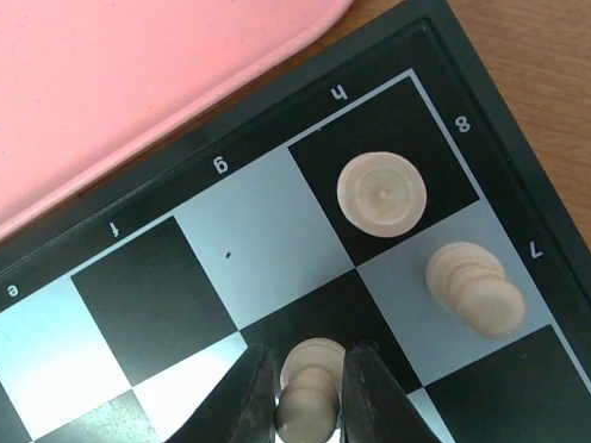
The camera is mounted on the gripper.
Is the camera more than 20 cm away from the cream pawn seen at x=310, y=400? (yes/no)
no
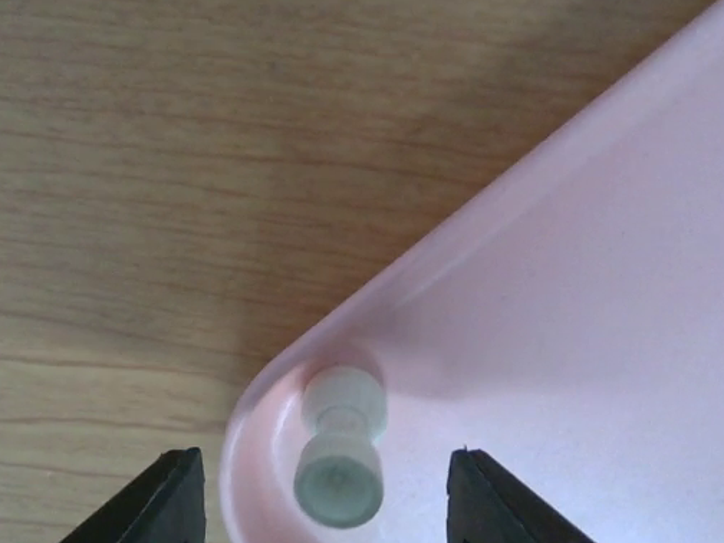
Is the camera more than 5 cm away from the spot at pixel x=109, y=283? (yes/no)
yes
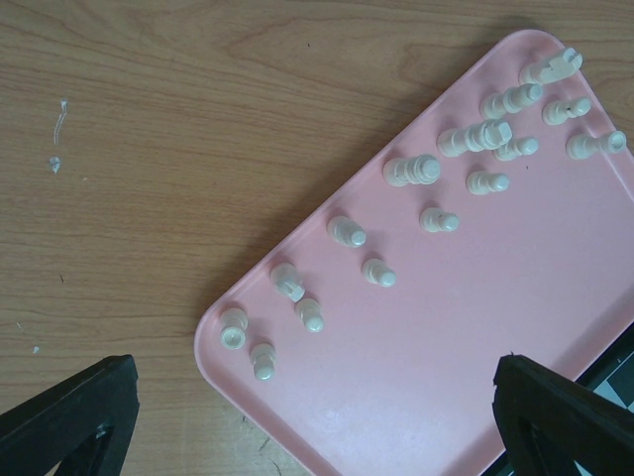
Is the camera more than 40 cm away from the pink tray seen at x=445, y=366? (yes/no)
no
